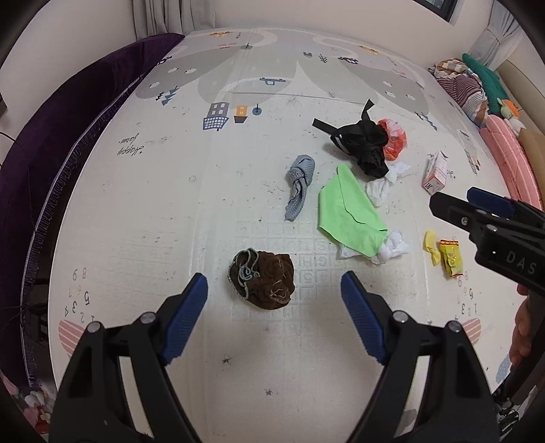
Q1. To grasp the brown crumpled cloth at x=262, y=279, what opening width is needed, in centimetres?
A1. 8.1

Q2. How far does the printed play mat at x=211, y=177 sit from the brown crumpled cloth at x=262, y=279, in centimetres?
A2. 20.6

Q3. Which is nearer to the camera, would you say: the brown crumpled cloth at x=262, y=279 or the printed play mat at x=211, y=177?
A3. brown crumpled cloth

